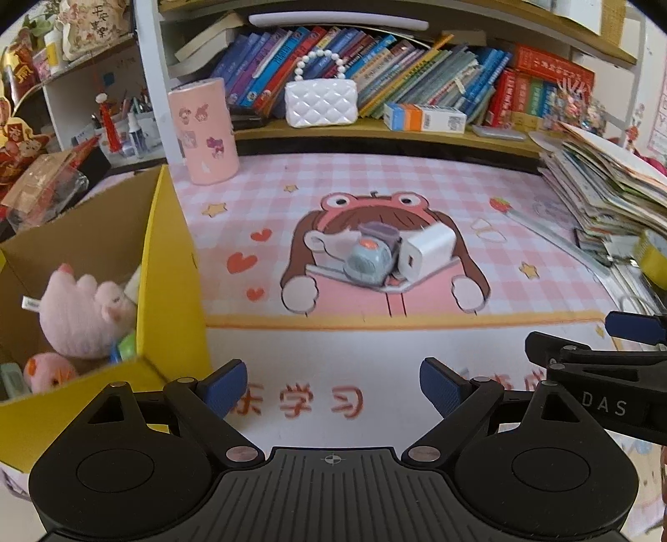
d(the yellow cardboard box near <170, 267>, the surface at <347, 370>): 15.2 cm
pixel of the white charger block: <425, 252>
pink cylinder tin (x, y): <204, 130>
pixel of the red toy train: not visible
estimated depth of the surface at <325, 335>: 25.7 cm
